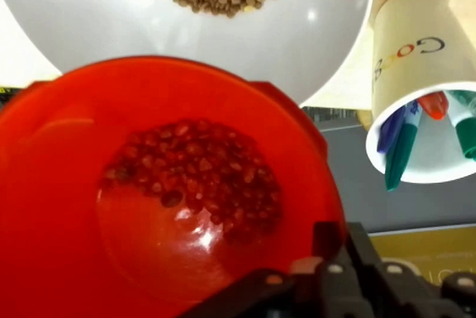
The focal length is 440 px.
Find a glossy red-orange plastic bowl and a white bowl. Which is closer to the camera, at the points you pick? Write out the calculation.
Glossy red-orange plastic bowl: at (77, 264), depth ≈ 19.9 cm
White bowl: at (283, 44), depth ≈ 26.1 cm
Compare the depths: 19.9 < 26.1
Closer to the camera: glossy red-orange plastic bowl
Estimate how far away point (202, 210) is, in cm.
20.8
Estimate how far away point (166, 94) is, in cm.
17.0
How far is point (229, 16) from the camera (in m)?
0.268
